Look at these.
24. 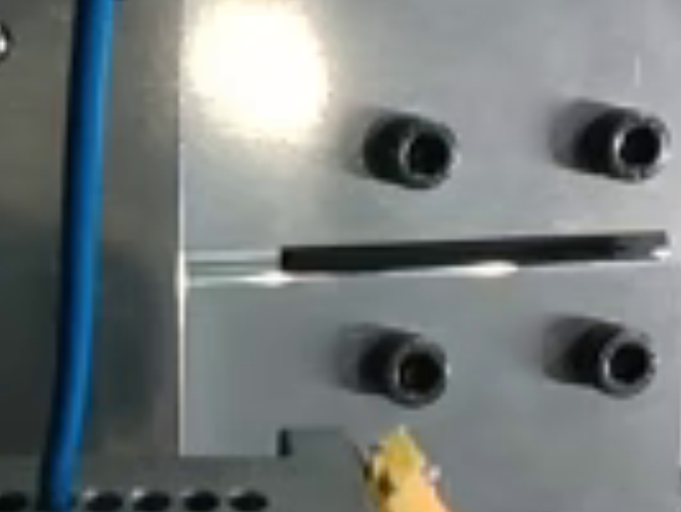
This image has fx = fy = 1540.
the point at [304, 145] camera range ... 21 cm.
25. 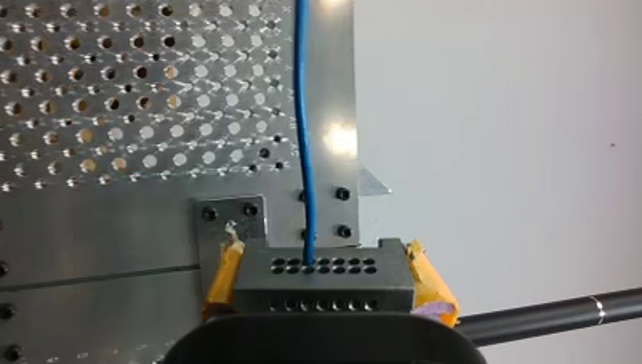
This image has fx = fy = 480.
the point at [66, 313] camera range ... 34 cm.
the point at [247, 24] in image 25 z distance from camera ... 34 cm.
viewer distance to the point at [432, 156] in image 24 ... 21 cm.
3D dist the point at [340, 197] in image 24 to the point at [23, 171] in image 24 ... 4 cm.
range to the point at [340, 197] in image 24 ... 21 cm.
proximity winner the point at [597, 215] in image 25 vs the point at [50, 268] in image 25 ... The point at [50, 268] in image 25.
